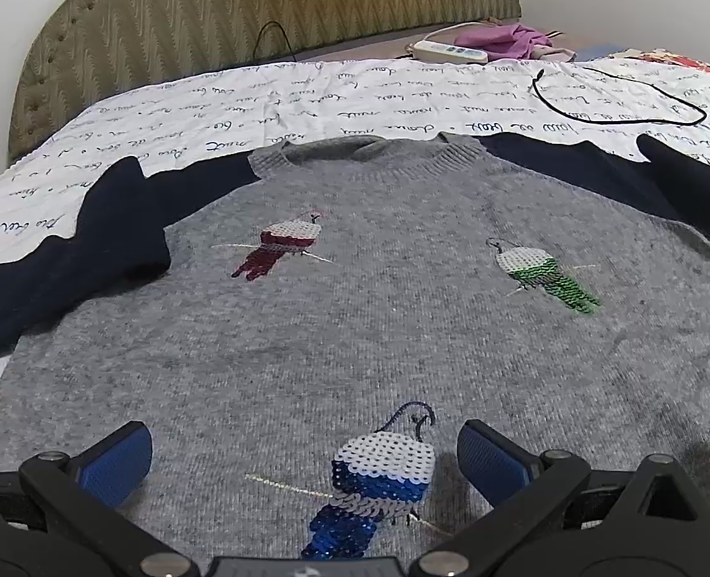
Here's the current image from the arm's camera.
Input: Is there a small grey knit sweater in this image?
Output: yes
